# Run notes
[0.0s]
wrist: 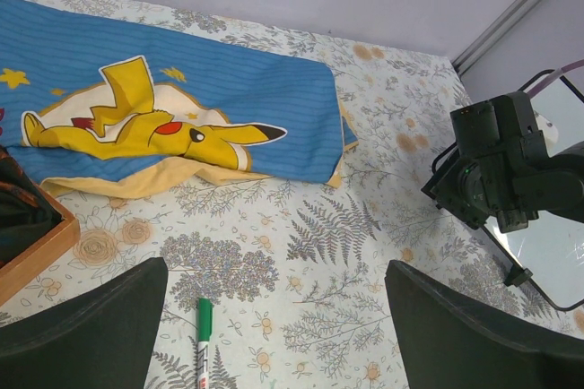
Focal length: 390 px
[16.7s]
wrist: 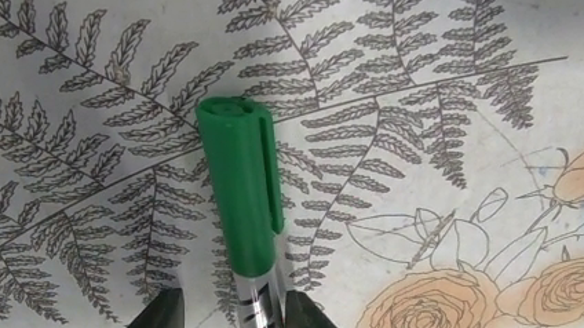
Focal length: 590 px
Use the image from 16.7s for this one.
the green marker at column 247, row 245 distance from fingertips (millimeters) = 21
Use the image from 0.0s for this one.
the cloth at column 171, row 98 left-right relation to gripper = left
